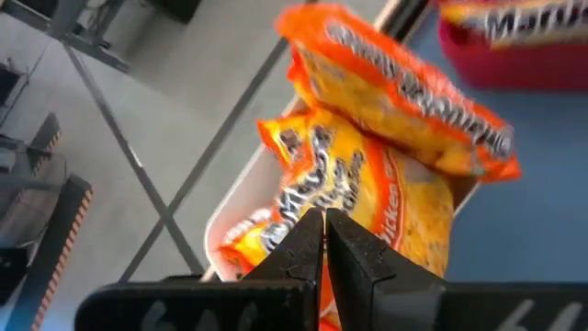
what is distance of the spot at pixel [209, 80] to the camera
A rough figure will do.

1.8 metres

What distance is the spot at pixel [223, 45] from the camera at? A rough figure will do.

1.9 metres

camera to the spot at pixel [161, 101] distance pls
A rough figure will do.

2.1 metres

What's the camera's distance to the spot at pixel [78, 97]? A rough figure will do.

2.9 metres

